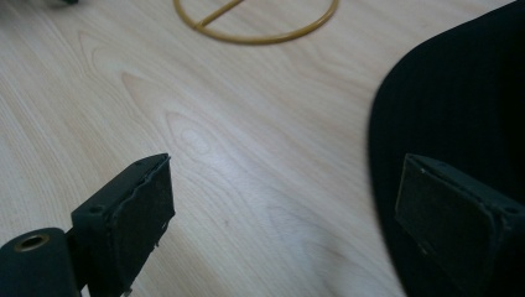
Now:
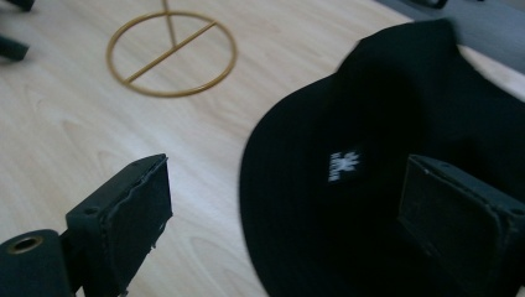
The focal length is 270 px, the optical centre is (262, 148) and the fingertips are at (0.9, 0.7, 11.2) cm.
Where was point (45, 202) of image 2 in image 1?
[98, 176]
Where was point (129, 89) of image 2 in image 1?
[202, 35]
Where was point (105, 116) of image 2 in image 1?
[173, 68]
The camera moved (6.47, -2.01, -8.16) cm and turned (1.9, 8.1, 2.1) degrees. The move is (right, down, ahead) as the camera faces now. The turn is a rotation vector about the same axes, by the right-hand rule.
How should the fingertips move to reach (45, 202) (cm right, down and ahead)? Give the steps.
Same point in image 1: (98, 176)
Lens distortion: small
Without the rotation = (98, 176) rotated by (-1.9, -8.1, -2.1) degrees = (41, 196)
Parallax in y = 196 − 202 = -6 px, too small to triangulate
Estimated depth ≈ 23.4 cm
Right of the camera ≈ -19.0 cm
Down from the camera ≈ 4.7 cm
From the fingertips = (right, down, depth) − fingertips = (-19.0, 4.7, 23.4) − (0.9, 0.7, 11.2) = (-19.9, 4.0, 12.2) cm
If I closed now, would that point be between the fingertips? no
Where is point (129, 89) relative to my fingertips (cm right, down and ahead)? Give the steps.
Same point in image 1: (202, 35)
Lens distortion: small
Without the rotation = (202, 35) rotated by (-1.9, -8.1, -2.1) degrees = (157, 44)
Parallax in y = 44 − 89 = -45 px
Pixels from centre = 44 − 148 = -104 px
Depth = (focal length × move down − pixels from centre × move ahead) ÷ parallax = (270 × (-2.01) − (-104) × (-8.16)) ÷ (-45) = (-542.7 − 848.64) ÷ (-45) = -1391.34 ÷ (-45) = 30.9 cm
Right of the camera = (x − centre x) × depth ÷ focal length = (129 − 262) × 30.9 ÷ 270 = -15.2 cm
Down from the camera = (y − centre y) × depth ÷ focal length = (89 − 148) × 30.9 ÷ 270 = -6.8 cm
From the fingertips = (right, down, depth) − fingertips = (-15.2, -6.8, 30.9) − (0.9, 0.7, 11.2) = (-16.1, -7.5, 19.7) cm
If I closed now, would that point be between the fingertips? no
